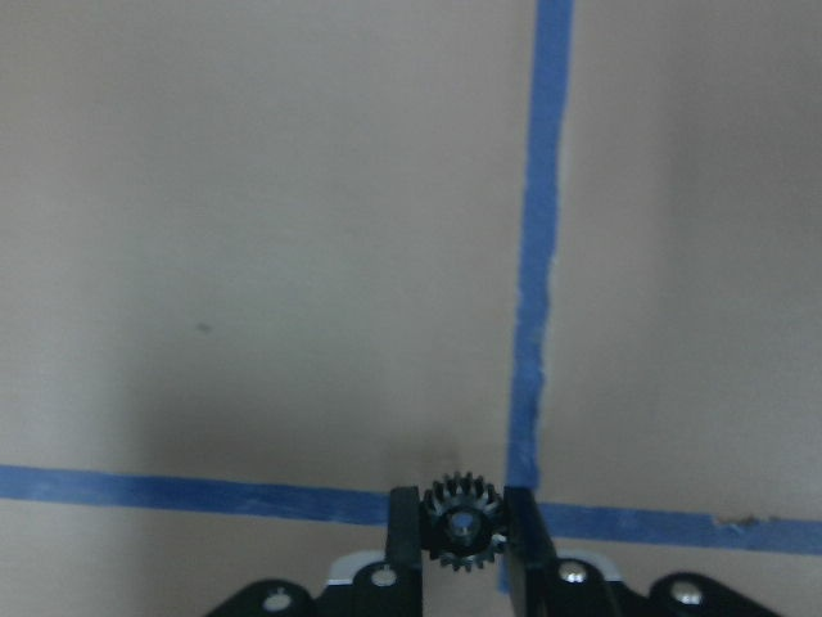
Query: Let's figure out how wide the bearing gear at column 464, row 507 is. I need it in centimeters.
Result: 1.8 cm.
